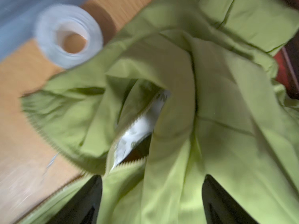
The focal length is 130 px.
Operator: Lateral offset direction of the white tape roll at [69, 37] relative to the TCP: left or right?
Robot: left
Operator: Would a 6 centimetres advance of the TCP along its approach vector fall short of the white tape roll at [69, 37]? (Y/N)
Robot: Y
